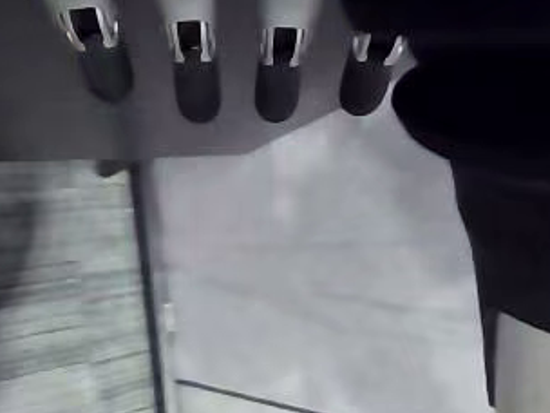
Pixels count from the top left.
what is distance of the point at (x=84, y=370) to the camera
Give it in millimetres. No need to be exact. Answer in JSON.
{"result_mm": 650}

The point at (x=292, y=96): more than 100 mm from the lens or not? Answer in JSON.
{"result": true}

Work out whether the point at (x=145, y=404) or the point at (x=75, y=35) is the more distant one. Answer in JSON.
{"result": "point at (x=145, y=404)"}

How far are the point at (x=75, y=35) and the point at (x=28, y=196) from each other? Give it in millimetres. No need to be exact. Answer in JSON.
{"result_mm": 588}

the camera and the point at (x=538, y=404) less than 100 mm apart? Answer in JSON.
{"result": true}

What depth would a depth sensor at the camera report for the point at (x=38, y=290)? Give it in millimetres. No need to be exact. Answer in JSON.
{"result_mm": 633}

Where along the depth axis is the point at (x=28, y=196), counting from the camera? Give it in millimetres. No need to be exact. Answer in JSON.
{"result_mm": 640}

